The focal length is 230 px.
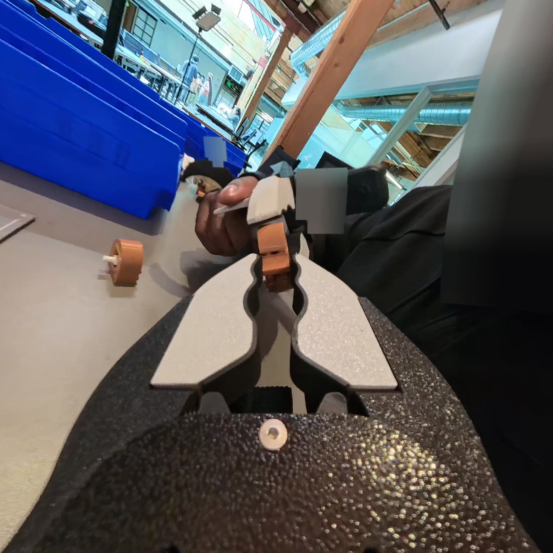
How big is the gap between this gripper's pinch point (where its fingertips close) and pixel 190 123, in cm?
75.8

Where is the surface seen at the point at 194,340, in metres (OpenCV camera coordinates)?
(-0.026, 0.021, 0.075)

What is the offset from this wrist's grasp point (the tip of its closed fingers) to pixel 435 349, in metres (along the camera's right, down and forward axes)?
(0.154, 0.081, 0.082)

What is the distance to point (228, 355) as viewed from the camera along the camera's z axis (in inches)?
2.74

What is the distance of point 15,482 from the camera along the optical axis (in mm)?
94

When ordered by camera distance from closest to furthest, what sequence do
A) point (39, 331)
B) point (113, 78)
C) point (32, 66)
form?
point (39, 331) → point (32, 66) → point (113, 78)

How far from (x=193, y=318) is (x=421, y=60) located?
398.8cm

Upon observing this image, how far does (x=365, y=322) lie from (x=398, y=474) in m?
0.045

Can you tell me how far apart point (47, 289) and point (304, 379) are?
0.189 meters

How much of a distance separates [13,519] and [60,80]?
0.283 m

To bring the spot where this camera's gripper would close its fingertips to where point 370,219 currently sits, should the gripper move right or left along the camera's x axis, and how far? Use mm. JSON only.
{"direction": "right", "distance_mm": 169}

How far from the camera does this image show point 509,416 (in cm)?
17.2

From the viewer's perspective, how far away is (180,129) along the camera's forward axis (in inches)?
15.77

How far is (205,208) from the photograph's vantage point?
24.3 centimetres

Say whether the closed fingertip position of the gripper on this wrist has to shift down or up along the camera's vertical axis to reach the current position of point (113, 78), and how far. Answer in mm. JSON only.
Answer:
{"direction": "up", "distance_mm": 279}

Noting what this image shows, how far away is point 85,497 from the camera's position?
40mm

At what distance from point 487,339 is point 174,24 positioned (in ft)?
23.437

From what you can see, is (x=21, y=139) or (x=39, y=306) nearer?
(x=39, y=306)

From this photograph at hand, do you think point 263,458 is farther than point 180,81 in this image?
No

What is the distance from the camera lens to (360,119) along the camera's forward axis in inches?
175.93

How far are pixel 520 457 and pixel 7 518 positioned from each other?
0.280m

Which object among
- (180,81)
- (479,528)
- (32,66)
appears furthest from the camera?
(180,81)

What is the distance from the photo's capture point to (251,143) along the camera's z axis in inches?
189.86

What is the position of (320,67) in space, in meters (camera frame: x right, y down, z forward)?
(0.267, -1.260, 1.401)

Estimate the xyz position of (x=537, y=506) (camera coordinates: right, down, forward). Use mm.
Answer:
(164, 145, 146)

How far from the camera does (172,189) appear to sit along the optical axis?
0.270 m

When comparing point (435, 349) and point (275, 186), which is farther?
point (435, 349)
